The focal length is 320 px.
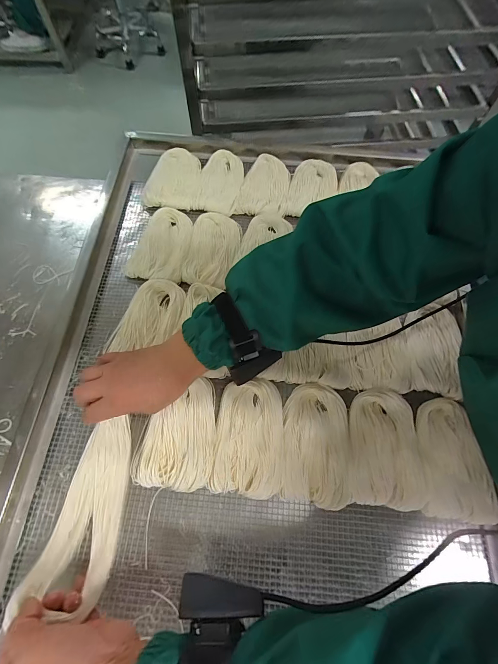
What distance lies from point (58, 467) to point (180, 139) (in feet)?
1.899

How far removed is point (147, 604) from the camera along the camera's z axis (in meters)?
0.339

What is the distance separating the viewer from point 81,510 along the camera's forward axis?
0.359m

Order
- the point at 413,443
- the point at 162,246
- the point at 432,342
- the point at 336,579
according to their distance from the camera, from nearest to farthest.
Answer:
the point at 336,579
the point at 413,443
the point at 432,342
the point at 162,246

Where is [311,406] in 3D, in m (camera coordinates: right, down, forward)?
(0.083, 0.099, 0.419)

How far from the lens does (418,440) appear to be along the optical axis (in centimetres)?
39.5

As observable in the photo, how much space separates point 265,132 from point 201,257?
2.156ft

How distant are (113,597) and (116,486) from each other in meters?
0.112

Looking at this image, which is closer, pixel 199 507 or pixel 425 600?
pixel 425 600

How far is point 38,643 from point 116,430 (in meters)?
0.191

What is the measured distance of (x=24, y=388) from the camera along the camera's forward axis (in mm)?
425

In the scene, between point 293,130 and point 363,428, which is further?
point 293,130

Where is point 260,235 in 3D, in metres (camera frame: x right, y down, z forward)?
(0.019, -0.162, 0.527)

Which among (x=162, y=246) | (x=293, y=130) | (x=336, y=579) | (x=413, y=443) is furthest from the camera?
(x=293, y=130)

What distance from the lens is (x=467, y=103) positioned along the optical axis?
93.3 centimetres

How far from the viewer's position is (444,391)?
420mm

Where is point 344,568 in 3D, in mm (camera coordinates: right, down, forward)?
(109, 269, 359)

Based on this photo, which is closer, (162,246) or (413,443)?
(413,443)

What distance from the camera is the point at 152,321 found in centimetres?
44.9

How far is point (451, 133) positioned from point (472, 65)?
0.555 feet

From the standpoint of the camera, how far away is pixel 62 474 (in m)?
0.391

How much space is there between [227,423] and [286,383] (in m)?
0.096

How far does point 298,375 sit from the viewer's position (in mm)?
429
